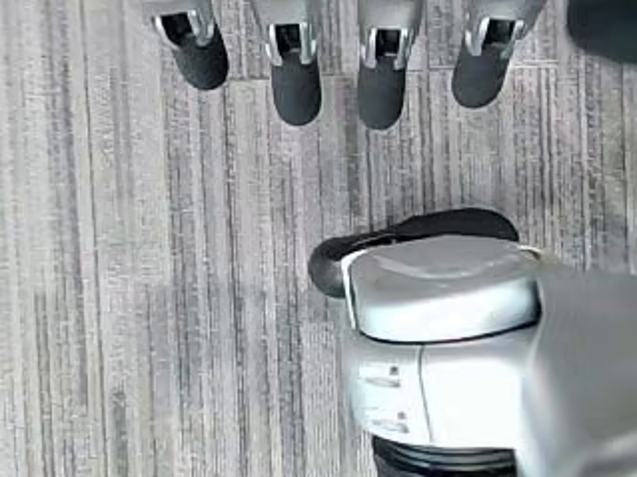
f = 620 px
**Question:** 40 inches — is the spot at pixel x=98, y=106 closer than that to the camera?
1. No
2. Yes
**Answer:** 2.

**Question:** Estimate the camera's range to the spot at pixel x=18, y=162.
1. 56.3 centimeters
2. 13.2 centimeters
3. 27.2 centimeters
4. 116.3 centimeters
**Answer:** 1.

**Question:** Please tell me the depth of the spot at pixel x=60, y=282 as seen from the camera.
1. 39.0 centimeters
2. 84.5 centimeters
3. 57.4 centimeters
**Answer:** 3.

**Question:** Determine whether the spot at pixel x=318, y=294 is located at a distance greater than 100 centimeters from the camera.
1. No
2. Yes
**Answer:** 1.

